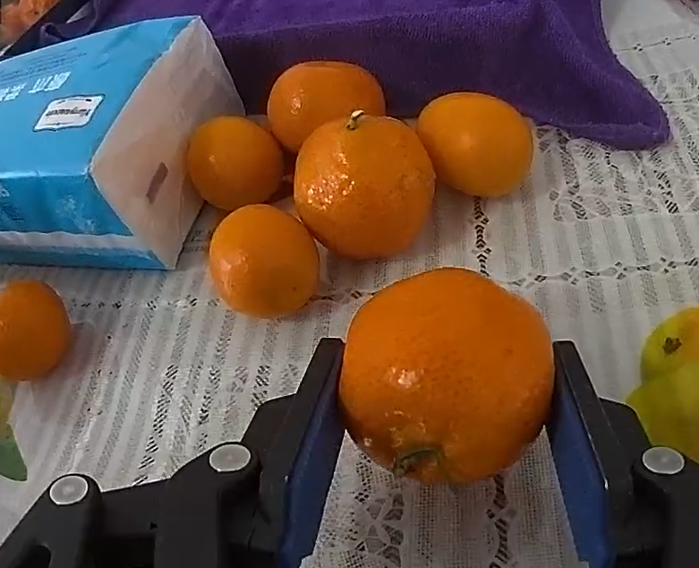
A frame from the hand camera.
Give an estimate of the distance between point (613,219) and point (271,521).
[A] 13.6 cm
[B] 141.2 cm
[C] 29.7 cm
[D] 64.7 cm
A
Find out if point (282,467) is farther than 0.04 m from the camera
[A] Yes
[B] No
A
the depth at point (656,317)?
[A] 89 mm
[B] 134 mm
B
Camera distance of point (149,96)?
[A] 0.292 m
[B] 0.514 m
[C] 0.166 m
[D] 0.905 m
C
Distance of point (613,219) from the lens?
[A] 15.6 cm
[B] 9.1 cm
A
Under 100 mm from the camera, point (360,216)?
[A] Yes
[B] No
B
